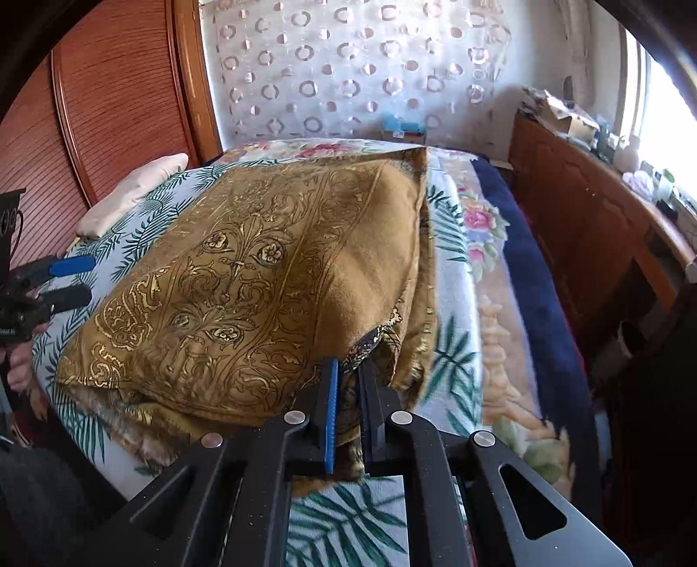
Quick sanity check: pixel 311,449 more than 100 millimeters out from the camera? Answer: no
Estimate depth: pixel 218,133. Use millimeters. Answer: 1864
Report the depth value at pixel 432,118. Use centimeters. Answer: 157
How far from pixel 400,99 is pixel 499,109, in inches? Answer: 28
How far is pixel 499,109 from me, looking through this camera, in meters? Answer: 1.37
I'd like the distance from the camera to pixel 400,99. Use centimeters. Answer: 153
